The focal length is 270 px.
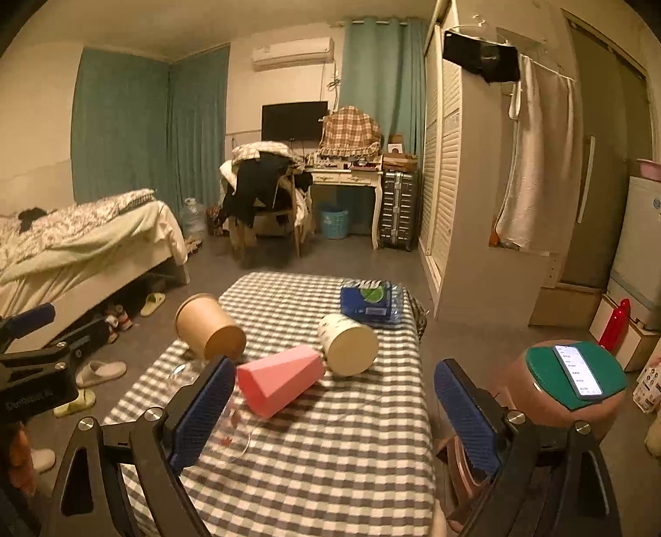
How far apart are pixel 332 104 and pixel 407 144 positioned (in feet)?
2.817

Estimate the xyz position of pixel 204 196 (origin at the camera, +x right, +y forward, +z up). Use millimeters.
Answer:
(-1602, 3114, 935)

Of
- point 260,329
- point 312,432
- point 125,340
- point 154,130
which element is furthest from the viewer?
point 154,130

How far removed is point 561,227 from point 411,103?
1.894 metres

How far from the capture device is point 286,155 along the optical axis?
1.766 meters

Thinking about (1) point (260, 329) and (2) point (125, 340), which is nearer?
(1) point (260, 329)

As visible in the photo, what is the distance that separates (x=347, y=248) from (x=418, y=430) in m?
2.183

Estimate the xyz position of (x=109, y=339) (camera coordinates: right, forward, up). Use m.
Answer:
(-1.149, 1.013, -0.346)

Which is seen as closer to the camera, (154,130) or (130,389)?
(130,389)

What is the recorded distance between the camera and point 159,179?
9.466ft

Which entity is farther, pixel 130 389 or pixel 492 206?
pixel 492 206

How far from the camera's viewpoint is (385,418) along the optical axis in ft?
0.877

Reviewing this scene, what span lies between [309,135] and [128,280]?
6.986ft

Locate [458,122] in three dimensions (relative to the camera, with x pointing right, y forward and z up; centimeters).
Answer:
(70.8, 123.8, 83.3)

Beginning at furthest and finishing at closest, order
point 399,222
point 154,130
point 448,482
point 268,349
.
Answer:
point 154,130 > point 399,222 > point 448,482 > point 268,349

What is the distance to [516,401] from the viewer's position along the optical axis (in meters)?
0.376

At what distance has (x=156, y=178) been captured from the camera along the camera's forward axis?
283.1 cm

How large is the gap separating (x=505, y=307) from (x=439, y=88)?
1546mm

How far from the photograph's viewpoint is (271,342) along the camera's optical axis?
0.403m

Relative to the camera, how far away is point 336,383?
12.74 inches

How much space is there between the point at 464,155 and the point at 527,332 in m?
1.017

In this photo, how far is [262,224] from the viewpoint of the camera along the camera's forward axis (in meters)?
2.488

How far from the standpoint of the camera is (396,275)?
188.5 cm
